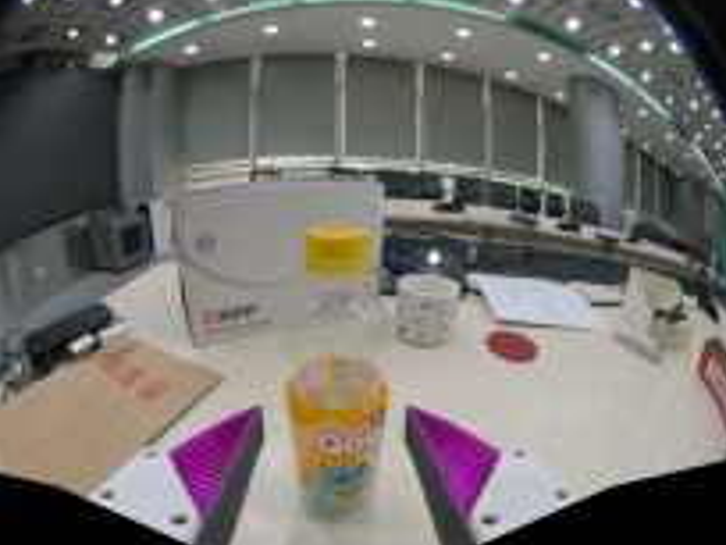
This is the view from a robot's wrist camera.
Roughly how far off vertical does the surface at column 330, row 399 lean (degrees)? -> 1°
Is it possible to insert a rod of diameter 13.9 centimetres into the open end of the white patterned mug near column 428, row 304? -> no
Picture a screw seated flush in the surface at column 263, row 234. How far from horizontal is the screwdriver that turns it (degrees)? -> 1°
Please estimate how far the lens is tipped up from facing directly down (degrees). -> 71°
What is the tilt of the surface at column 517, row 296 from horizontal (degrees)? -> 3°
